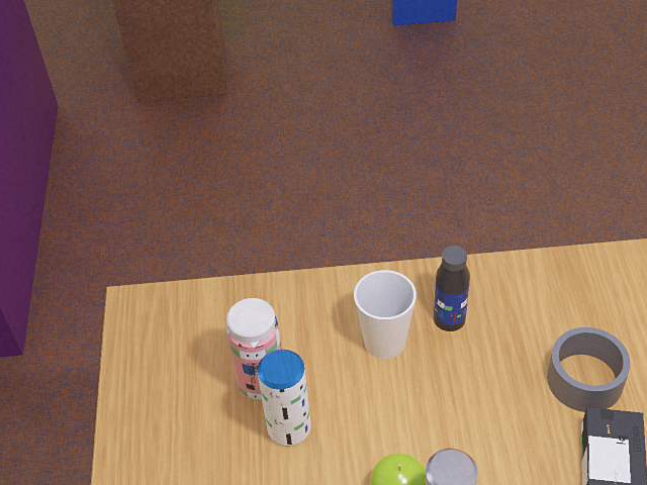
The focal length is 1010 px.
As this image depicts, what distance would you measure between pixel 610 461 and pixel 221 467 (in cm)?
44.6

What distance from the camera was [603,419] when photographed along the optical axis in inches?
45.69

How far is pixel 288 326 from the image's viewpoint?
1322 mm

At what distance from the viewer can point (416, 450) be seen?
1196 millimetres

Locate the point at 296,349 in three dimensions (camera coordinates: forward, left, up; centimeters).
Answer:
(129.8, 3.4, -13.7)

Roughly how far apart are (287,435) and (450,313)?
0.261 meters

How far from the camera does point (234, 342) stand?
1.165 metres

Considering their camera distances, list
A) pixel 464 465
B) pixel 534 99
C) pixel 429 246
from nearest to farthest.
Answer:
1. pixel 464 465
2. pixel 429 246
3. pixel 534 99

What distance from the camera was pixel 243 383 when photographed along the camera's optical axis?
122.9 cm

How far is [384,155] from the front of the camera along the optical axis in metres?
2.660

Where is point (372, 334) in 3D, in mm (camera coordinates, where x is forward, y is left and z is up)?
(1239, -60, -114)

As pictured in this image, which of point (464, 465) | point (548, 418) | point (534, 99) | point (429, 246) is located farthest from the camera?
point (534, 99)

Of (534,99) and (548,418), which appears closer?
(548,418)

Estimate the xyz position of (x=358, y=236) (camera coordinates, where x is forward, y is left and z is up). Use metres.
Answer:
(2.479, -0.086, 0.014)

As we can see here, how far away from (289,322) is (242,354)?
162mm

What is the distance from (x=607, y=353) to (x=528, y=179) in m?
1.375

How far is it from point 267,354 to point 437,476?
238 millimetres

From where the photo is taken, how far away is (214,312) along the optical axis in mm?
1342

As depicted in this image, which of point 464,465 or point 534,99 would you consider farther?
point 534,99

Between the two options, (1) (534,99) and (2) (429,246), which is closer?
(2) (429,246)

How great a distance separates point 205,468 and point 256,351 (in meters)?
0.157

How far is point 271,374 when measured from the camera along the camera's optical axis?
1116 mm

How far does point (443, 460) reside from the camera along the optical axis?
3.405 feet
